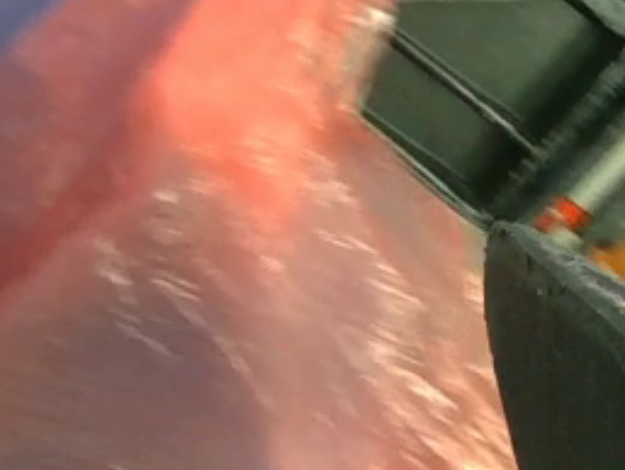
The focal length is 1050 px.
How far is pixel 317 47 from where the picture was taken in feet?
0.762

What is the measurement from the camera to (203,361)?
220mm

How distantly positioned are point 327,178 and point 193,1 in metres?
0.048

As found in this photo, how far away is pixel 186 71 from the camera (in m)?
0.210

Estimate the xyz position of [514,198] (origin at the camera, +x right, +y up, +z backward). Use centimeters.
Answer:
(4.9, 1.0, -26.8)

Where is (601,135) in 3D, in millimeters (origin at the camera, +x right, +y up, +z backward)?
(68, 24, -258)

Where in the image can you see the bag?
(237,329)

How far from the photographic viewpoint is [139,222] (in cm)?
21.0

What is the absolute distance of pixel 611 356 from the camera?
0.354ft

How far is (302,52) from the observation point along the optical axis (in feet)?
0.748

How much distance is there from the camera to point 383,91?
266 millimetres

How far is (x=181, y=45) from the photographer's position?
0.212 m
